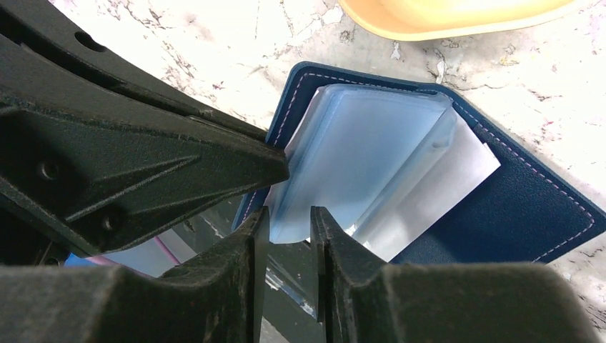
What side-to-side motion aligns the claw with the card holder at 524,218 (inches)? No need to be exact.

Right 4 inches.

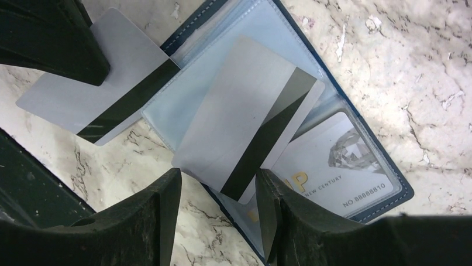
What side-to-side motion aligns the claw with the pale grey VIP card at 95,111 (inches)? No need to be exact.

Left 3 inches.

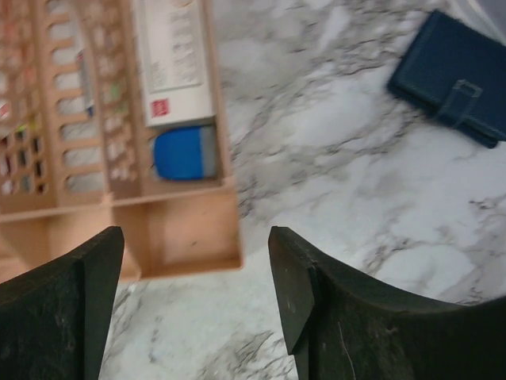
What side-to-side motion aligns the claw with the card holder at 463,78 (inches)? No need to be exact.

Right 8 inches.

